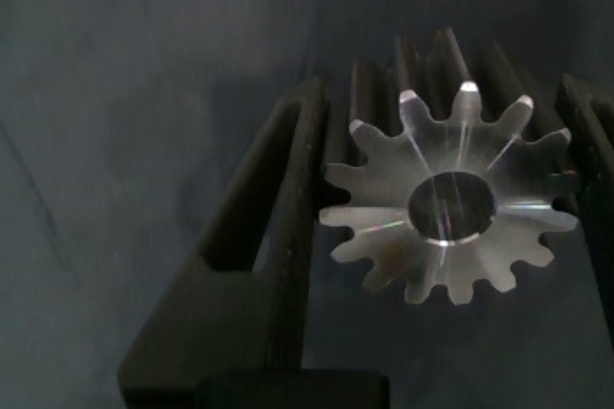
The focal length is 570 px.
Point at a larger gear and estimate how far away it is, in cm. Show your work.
Pixel: (455, 188)
Endpoints: (349, 192), (571, 192)
Apparent size = 571 − 349 = 222 px
True size ≈ 3.9 cm
Distance from the camera = focal length × true size / apparent size = 570 × 3.9 / 222 = 10.0 cm
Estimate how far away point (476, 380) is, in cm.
20.4
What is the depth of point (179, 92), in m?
0.159
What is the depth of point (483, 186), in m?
0.102
